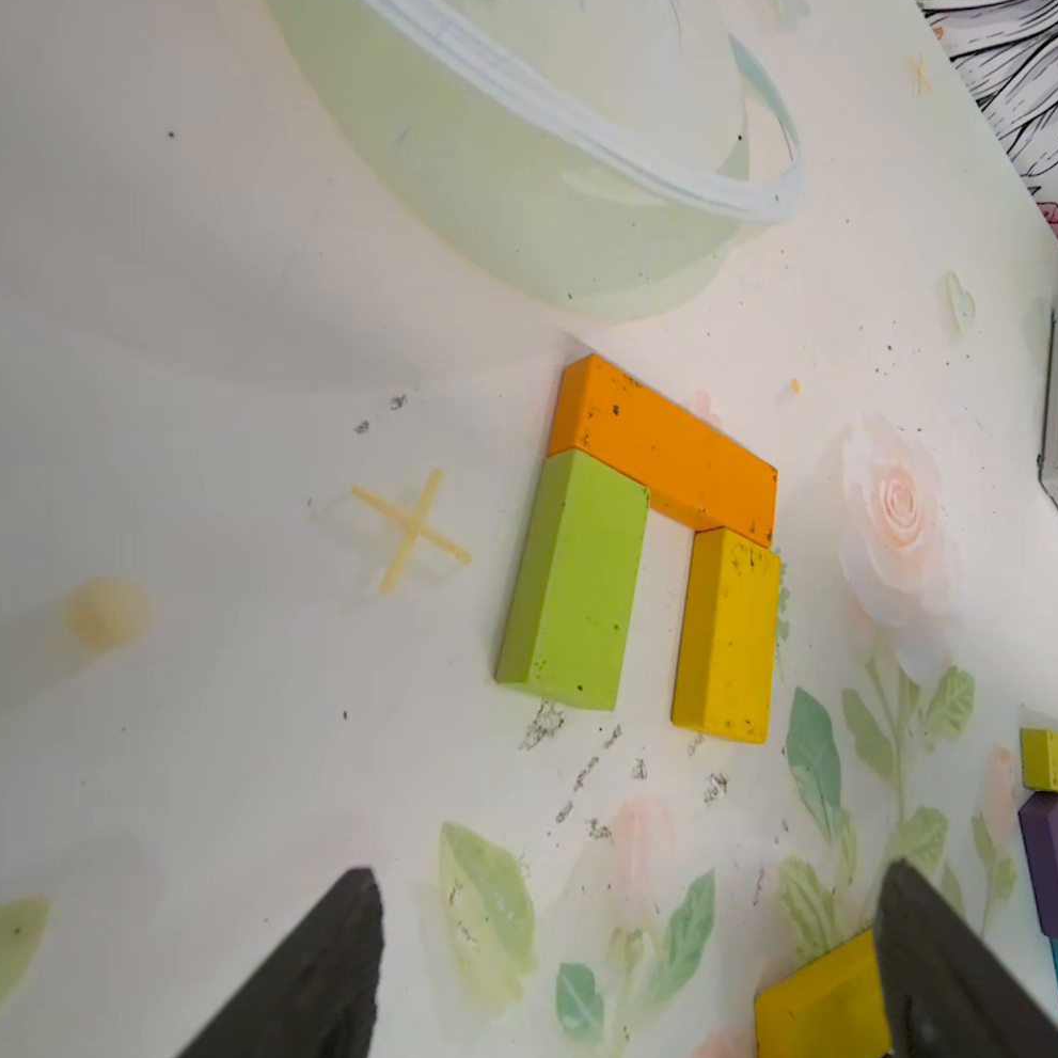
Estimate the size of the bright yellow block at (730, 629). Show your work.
True size ≈ 5.9 cm
Edges: (718, 736), (742, 536)
Size in pixels = √((742 − 718)² + (736 − 536)²) = 201 px
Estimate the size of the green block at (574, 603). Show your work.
True size ≈ 6.1 cm
Edges: (553, 700), (605, 464)
Size in pixels = √((605 − 553)² + (700 − 464)²) = 242 px
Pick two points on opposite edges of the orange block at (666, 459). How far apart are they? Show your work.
True size ≈ 2.9 cm
Edges: (650, 492), (690, 413)
Size in pixels = √((690 − 650)² + (492 − 413)²) = 89 px
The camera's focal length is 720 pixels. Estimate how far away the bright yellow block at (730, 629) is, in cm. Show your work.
Depth = focal length × true size / size in pixels = 720 × 5.9 / 201 = 21.1 cm
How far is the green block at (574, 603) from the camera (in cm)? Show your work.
Depth = focal length × true size / size in pixels = 720 × 6.1 / 242 = 18.1 cm
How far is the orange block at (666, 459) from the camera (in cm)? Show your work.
Depth = focal length × true size / size in pixels = 720 × 2.9 / 89 = 23.5 cm
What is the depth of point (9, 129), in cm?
13.4
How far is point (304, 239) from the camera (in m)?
0.17
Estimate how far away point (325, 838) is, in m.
0.15
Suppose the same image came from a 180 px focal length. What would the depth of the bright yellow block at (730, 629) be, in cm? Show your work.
Depth = focal length × true size / size in pixels = 180 × 5.9 / 201 = 5.3 cm
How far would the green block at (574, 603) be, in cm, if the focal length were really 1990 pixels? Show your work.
Depth = focal length × true size / size in pixels = 1990 × 6.1 / 242 = 50.2 cm
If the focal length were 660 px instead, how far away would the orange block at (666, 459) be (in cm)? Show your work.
Depth = focal length × true size / size in pixels = 660 × 2.9 / 89 = 21.5 cm
